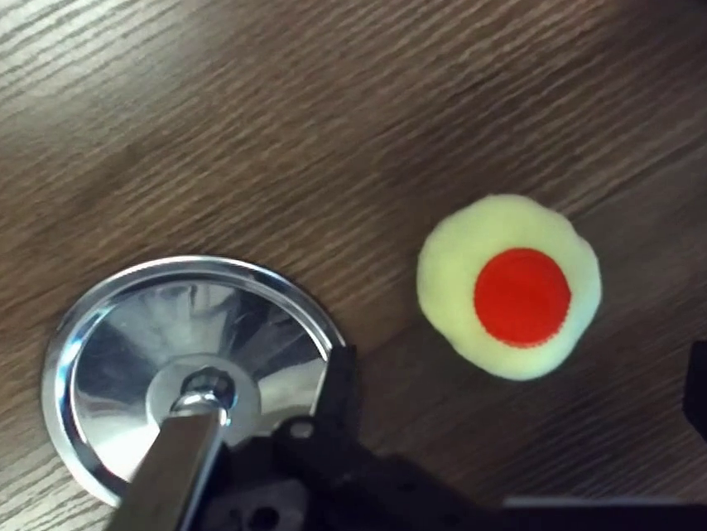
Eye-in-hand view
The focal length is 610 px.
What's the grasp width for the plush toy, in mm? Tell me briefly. 58 mm
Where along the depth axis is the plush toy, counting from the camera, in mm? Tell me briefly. Around 180 mm.
